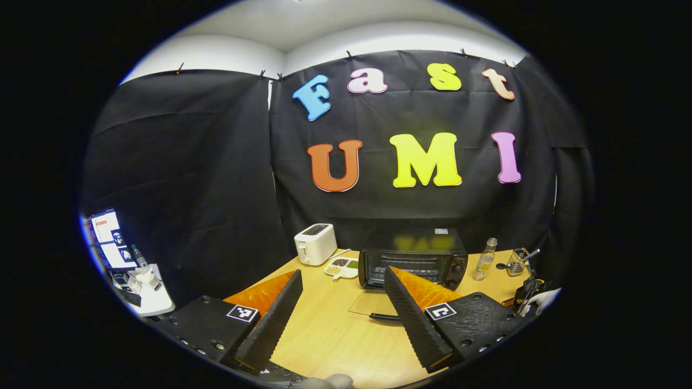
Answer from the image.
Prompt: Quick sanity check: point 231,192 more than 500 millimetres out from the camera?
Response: Yes

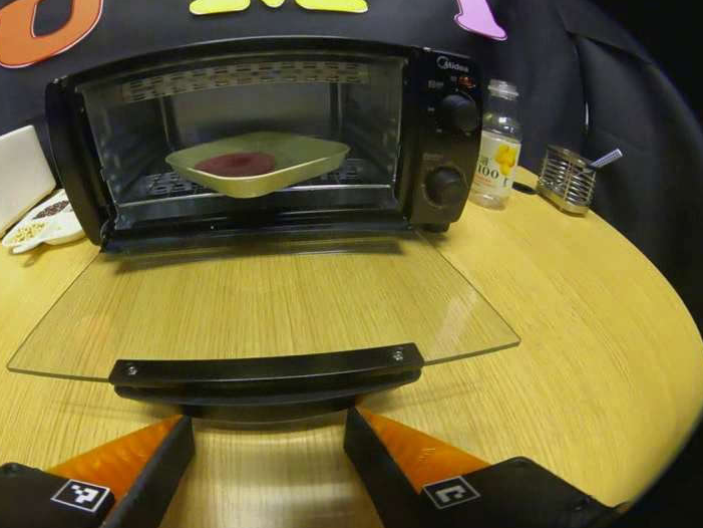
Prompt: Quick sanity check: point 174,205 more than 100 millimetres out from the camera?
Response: Yes

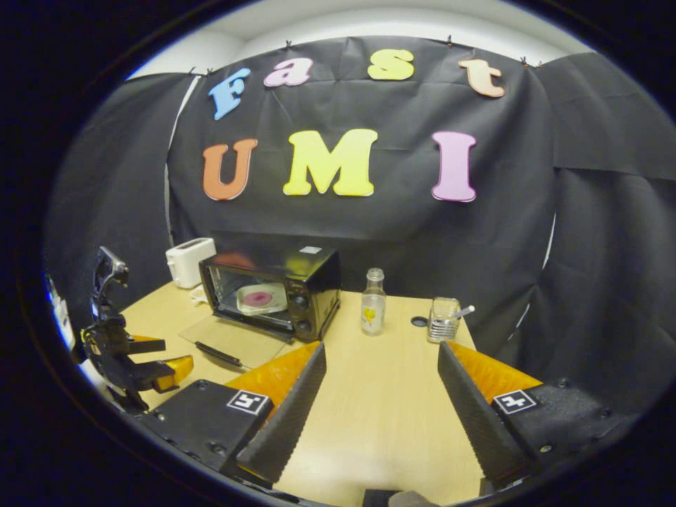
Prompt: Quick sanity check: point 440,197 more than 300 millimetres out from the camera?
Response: Yes

